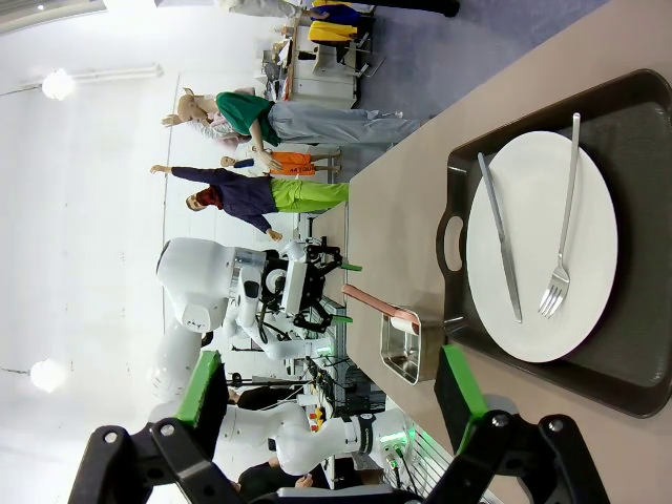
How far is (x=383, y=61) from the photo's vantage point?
10.613 feet

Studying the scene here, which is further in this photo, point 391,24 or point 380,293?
point 391,24

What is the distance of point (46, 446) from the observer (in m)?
3.638

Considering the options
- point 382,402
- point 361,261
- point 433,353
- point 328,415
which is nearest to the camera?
point 433,353

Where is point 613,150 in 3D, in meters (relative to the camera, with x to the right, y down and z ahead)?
(0.268, -0.104, 0.292)

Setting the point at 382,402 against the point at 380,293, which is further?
the point at 382,402

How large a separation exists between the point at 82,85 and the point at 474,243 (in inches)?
219.01

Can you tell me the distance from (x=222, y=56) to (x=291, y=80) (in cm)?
151.5

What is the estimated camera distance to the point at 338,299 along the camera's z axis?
2.293m

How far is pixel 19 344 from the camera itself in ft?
11.961

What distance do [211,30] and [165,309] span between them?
3511 mm

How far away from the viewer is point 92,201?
4058 millimetres

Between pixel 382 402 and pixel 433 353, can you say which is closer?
pixel 433 353

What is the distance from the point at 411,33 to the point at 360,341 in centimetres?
260.0

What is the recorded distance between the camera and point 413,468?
101.5cm

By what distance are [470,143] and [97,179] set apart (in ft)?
16.024

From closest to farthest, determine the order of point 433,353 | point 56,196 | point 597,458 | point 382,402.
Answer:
point 597,458 → point 433,353 → point 382,402 → point 56,196

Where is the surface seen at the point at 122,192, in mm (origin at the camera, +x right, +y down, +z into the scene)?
(-2685, -812, 4180)

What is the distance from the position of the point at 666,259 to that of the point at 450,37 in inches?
91.29

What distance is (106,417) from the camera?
4003 mm

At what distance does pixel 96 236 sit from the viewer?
406.8 cm

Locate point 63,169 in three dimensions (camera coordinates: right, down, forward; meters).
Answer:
(-3.536, -1.138, 3.922)

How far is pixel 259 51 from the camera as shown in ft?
14.404
